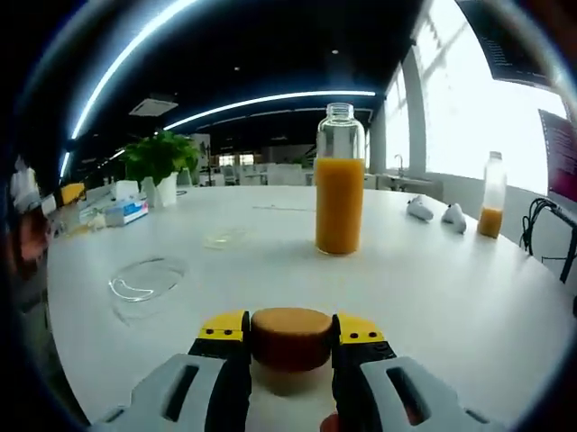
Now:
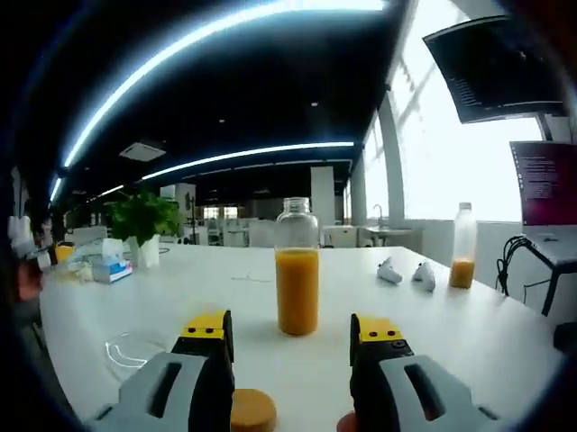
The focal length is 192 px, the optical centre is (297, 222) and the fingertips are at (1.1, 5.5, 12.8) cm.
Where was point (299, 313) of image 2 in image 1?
[341, 230]
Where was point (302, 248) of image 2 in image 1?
[346, 159]
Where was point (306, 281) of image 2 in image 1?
[349, 194]
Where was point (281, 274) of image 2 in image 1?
[323, 185]
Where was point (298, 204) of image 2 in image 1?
[342, 110]
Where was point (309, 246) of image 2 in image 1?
[354, 157]
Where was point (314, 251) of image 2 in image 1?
[359, 162]
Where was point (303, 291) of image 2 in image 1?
[347, 202]
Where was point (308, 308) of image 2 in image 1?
[351, 225]
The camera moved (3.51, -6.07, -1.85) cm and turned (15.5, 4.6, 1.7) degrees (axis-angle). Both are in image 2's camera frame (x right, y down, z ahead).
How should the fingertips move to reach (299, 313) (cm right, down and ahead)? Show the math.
Match in image 1: (341, 230)
Lens distortion: too large to triangulate
Estimated depth ≈ 25.6 cm
Right of the camera ≈ 0.4 cm
Down from the camera ≈ 13.3 cm
Offset = (right, down, depth) - fingertips = (0.4, 13.3, 25.6) - (1.1, 5.5, 12.8) = (-0.7, 7.8, 12.8) cm
Would closing now pinch that exact spot? no
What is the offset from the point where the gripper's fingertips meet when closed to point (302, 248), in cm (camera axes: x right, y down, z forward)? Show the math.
Match in image 1: (346, 159)
Lens distortion: too large to triangulate
Estimated depth ≈ 25.7 cm
Right of the camera = (x - centre x) · depth / focal length = (302 - 297) · 25.7 / 192 = 0.7 cm
Down from the camera = (y - centre y) · depth / focal length = (248 - 222) · 25.7 / 192 = 3.5 cm
Offset = (right, down, depth) - fingertips = (0.7, 3.5, 25.7) - (1.1, 5.5, 12.8) = (-0.4, -2.0, 12.9) cm
Would closing now pinch that exact spot? no
